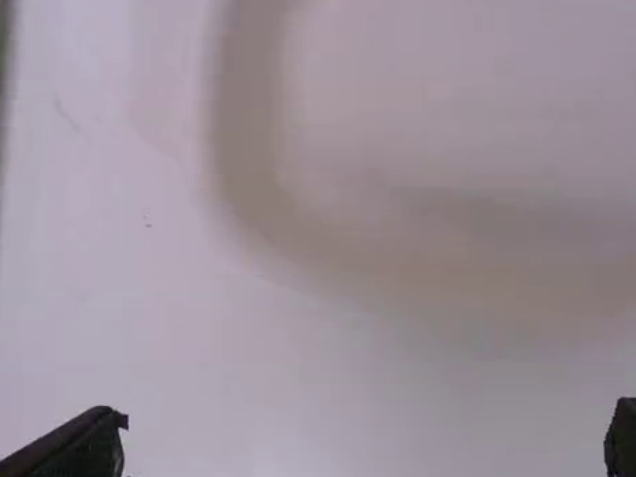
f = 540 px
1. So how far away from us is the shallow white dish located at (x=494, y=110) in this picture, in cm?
It's roughly 20.0 centimeters from the lens.
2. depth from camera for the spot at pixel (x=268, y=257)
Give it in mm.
The depth is 232 millimeters.
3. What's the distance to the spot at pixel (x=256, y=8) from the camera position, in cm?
Roughly 22.0 centimeters from the viewpoint.
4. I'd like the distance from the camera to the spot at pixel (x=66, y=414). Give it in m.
The camera is 0.267 meters from the spot at pixel (x=66, y=414).
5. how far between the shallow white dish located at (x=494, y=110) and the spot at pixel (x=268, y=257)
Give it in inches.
Roughly 4.3 inches in a straight line.
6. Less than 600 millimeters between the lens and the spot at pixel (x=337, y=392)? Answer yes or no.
yes
